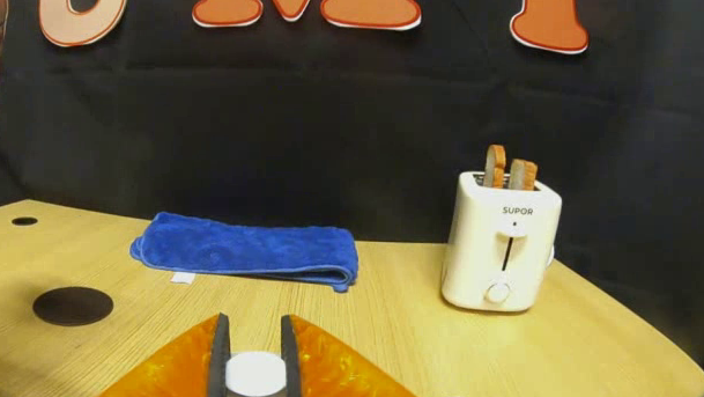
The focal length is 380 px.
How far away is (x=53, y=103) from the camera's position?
559 mm

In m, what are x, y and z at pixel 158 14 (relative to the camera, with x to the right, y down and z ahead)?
(-0.319, -0.364, 0.504)

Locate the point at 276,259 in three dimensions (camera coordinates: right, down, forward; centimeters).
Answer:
(-10.3, 10.0, 51.2)

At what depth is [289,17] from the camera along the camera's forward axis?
51.4 cm

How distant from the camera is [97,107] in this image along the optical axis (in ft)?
1.841

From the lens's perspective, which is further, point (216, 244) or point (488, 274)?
point (216, 244)

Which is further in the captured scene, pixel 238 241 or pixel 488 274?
pixel 238 241

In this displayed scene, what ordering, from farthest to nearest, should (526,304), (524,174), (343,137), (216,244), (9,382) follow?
(343,137)
(216,244)
(524,174)
(526,304)
(9,382)

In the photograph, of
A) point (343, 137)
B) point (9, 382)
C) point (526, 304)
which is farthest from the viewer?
point (343, 137)

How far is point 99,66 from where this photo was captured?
53.5cm

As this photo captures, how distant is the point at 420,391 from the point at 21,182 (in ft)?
3.068

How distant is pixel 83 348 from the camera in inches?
10.34

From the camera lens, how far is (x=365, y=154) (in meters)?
0.591

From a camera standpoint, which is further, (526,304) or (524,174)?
(524,174)

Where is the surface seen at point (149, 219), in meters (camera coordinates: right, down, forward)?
(-0.386, 0.054, 0.639)

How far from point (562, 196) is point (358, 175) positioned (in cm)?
37.8

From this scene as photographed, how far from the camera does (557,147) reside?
0.566 metres

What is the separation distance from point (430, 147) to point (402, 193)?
3.80 inches

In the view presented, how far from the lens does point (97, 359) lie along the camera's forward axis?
0.256 m

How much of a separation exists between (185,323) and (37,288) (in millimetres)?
211

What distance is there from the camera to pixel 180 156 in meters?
0.596

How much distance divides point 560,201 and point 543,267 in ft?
0.282

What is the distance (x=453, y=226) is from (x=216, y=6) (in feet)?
1.754
